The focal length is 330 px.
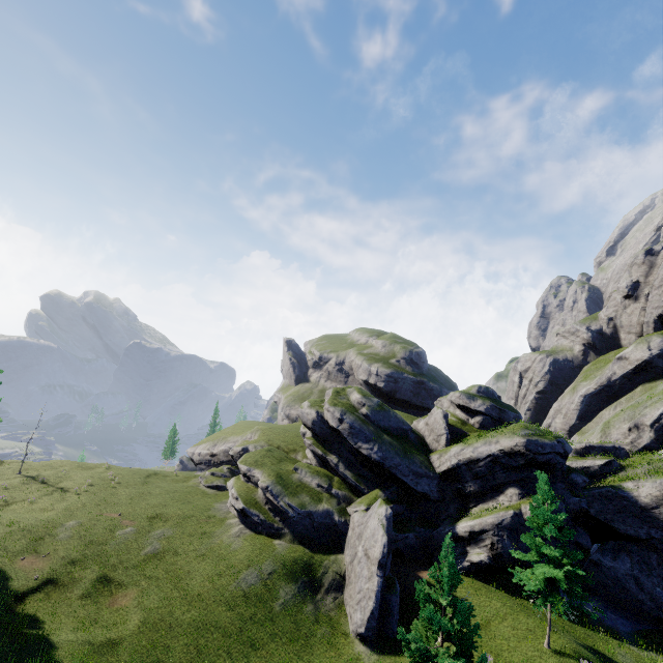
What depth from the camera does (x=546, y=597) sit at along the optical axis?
20734 mm

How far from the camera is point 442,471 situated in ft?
109

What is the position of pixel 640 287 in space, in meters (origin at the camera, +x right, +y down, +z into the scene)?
(58.65, -8.35, 62.88)

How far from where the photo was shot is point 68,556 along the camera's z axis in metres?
26.1

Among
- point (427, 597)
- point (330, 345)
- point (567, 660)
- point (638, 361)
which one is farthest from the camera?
point (330, 345)

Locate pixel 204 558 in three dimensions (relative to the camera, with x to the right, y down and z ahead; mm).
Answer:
(-11054, 19806, 28875)

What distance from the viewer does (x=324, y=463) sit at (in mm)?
39062

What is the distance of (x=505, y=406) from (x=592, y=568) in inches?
658

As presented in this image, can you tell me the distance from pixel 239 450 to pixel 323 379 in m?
27.3

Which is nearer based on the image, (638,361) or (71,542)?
(71,542)

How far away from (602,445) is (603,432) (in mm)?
5970

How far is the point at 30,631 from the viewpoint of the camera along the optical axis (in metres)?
19.5

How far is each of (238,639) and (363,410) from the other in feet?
72.3

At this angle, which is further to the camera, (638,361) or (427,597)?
(638,361)

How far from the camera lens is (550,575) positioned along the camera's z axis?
20922 mm

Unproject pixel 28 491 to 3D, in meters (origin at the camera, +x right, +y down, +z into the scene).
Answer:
(-32.42, 17.12, 35.47)

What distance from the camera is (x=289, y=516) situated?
3281 cm

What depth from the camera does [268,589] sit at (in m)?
26.5

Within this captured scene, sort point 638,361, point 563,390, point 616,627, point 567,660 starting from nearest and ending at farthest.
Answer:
point 567,660
point 616,627
point 638,361
point 563,390

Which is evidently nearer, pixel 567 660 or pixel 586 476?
pixel 567 660

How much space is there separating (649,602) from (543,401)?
41.1 metres

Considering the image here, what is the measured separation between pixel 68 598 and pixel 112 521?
29.4 feet

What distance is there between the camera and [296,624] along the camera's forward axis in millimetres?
24875
